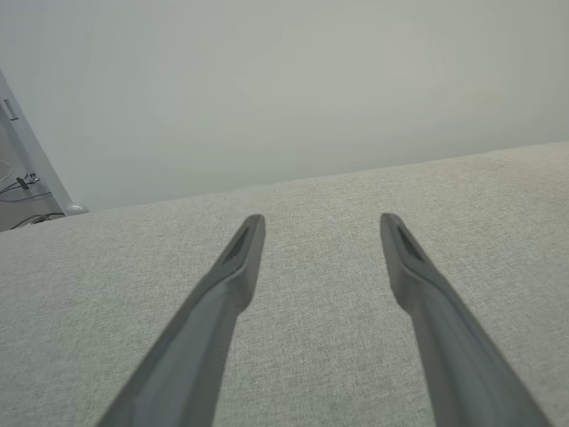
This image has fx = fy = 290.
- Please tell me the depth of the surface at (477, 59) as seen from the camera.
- Close to 19.9 inches.
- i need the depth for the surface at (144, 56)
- It's 18.4 inches away.
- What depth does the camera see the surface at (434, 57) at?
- It's about 19.6 inches away.
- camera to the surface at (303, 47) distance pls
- I'd estimate 18.7 inches.
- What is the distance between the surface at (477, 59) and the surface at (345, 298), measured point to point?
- Somewhere around 22.4 inches.
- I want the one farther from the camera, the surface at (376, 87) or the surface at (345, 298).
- Probably the surface at (376, 87).
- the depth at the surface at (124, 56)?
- Somewhere near 18.3 inches.
